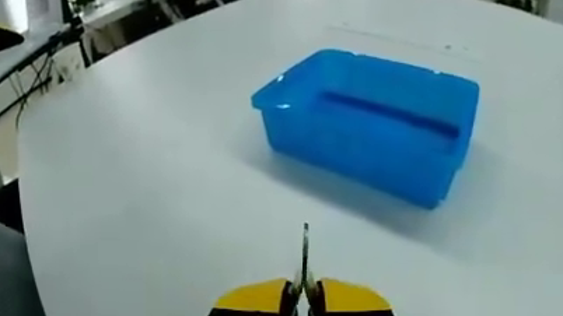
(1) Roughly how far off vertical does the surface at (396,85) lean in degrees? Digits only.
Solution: 9
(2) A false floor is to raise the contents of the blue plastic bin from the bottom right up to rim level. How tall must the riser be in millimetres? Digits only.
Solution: 47
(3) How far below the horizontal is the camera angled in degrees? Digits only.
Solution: 41
